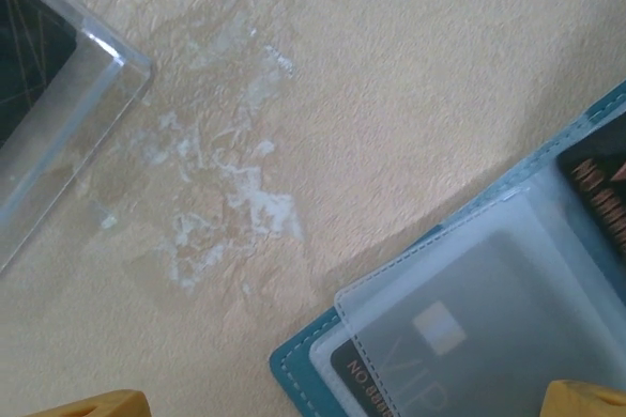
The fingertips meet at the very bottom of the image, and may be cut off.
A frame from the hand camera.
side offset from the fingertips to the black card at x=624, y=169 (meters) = 0.06 right
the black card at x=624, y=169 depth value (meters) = 0.09
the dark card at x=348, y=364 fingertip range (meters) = 0.01
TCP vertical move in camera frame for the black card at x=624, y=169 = up
